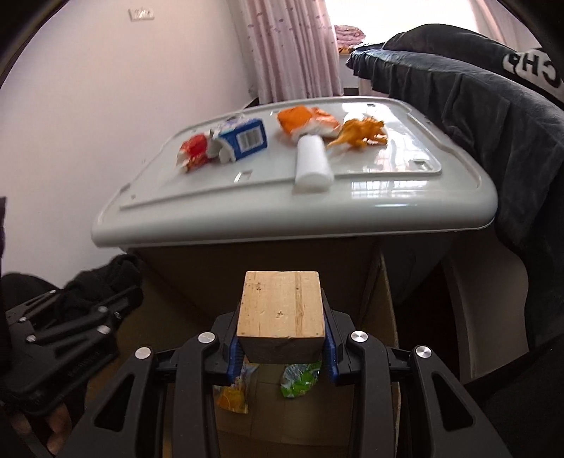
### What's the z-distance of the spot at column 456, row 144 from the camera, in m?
0.23 m

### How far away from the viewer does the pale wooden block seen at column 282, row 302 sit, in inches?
3 in

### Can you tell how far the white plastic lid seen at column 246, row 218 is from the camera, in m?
0.20 m

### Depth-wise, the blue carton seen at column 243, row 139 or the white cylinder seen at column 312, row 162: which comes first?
the white cylinder

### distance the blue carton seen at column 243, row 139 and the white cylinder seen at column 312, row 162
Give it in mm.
131 mm

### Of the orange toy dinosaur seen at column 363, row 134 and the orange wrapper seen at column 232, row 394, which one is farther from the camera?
the orange wrapper

